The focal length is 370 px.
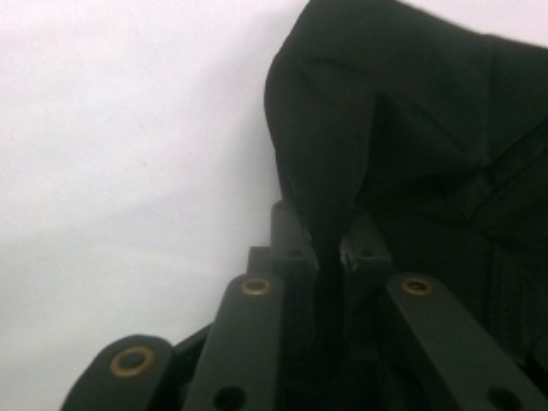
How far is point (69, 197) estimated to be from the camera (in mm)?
115

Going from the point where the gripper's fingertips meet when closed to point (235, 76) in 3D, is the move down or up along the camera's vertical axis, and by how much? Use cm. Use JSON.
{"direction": "up", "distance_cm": 5.6}

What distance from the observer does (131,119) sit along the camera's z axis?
12.6 cm

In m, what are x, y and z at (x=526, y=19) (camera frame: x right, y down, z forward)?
(0.123, -0.091, 0.178)

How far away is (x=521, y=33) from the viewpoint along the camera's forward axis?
176 mm

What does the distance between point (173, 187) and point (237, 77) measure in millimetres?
48

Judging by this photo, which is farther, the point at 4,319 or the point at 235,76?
the point at 235,76

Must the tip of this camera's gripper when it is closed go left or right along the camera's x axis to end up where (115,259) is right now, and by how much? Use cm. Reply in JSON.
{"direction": "left", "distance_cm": 5.9}

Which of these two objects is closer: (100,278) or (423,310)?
(423,310)

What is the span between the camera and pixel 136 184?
120mm

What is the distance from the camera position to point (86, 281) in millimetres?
109

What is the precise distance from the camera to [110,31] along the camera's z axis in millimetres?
134

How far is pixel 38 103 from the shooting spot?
122 mm

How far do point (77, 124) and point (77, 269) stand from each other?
0.156 ft

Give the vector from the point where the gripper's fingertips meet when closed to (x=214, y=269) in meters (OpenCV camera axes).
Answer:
(-0.030, 0.013, 0.003)

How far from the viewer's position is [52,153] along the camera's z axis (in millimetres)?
118

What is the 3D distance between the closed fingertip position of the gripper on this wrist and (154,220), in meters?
0.05

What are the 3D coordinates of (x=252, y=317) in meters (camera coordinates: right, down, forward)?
(-0.004, 0.020, 0.065)

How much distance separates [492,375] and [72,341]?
0.336ft

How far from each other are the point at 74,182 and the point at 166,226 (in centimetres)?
3.2

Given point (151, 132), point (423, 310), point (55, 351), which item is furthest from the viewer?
point (151, 132)

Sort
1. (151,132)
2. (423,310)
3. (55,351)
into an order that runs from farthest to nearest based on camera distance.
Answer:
(151,132), (55,351), (423,310)

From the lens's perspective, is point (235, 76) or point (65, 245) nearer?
point (65, 245)

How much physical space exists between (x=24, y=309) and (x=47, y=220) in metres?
0.03

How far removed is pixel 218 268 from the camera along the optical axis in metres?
0.12

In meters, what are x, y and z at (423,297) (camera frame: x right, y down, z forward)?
(0.028, 0.017, 0.069)

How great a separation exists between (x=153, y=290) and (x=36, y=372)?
3.6cm
